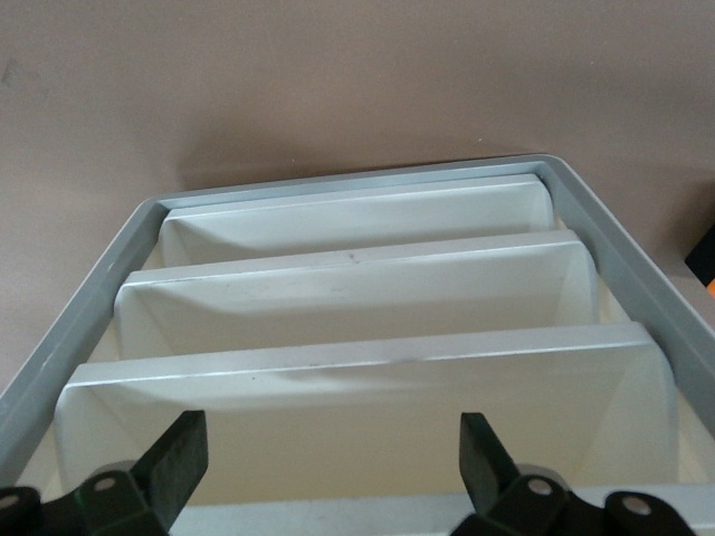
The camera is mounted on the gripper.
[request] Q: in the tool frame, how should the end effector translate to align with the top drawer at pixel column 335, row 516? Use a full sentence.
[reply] The horizontal and vertical correction to target the top drawer at pixel column 335, row 516 is 0.003 m right and 0.010 m down.
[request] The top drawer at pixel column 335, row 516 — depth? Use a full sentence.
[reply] The z-distance from the camera to the top drawer at pixel column 335, row 516 is 0.132 m.
